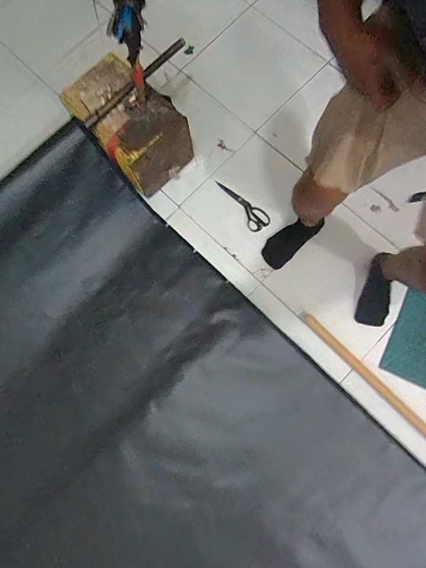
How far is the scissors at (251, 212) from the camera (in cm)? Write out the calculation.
Opposite edges: (217, 181), (254, 232)
Actual size parallel to the image plane ≈ 22.5 cm
Size in pixels = √((254 − 217)² + (232 − 181)²) = 63 px
Focal length ≈ 360 px
Distance = focal length × actual size ÷ size in pixels = 360 × 22.5 ÷ 63 = 128.6 cm
